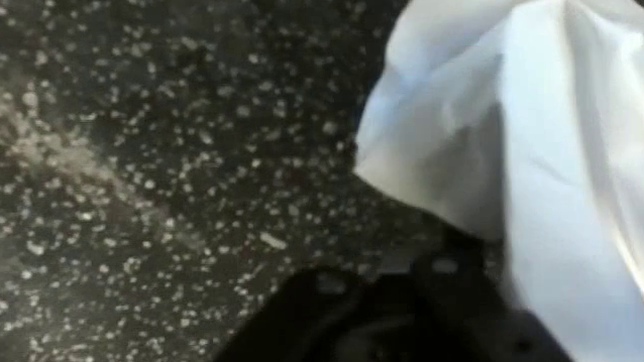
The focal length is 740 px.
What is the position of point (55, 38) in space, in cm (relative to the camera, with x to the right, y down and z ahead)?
(-5.5, -3.0, 16.5)

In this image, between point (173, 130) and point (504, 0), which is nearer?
point (504, 0)

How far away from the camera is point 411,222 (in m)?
0.175

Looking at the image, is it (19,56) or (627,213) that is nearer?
(627,213)

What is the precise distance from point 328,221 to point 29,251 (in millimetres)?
73

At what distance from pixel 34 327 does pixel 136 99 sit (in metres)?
0.073

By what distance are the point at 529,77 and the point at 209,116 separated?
0.075 metres

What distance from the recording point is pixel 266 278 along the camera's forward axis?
0.189m

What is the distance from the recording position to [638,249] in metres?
0.136

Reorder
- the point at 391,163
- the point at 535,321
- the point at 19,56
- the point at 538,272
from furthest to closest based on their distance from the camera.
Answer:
the point at 19,56, the point at 391,163, the point at 538,272, the point at 535,321

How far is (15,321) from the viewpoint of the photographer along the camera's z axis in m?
0.207

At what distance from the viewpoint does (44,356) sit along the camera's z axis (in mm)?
212

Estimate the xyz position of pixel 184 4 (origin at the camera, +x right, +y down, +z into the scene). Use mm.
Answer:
(-28, -37, 157)

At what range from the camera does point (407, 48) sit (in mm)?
144

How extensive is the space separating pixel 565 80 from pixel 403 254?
68mm

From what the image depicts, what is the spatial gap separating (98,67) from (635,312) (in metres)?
0.120

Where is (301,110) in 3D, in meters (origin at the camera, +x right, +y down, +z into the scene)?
(-0.004, -0.016, 0.165)

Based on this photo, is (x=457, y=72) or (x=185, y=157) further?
(x=185, y=157)

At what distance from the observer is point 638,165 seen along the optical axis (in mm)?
134

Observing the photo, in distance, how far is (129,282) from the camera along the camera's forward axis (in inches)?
7.71

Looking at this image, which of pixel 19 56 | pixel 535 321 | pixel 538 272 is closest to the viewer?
pixel 535 321

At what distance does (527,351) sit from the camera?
93 mm

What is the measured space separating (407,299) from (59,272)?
4.19 inches
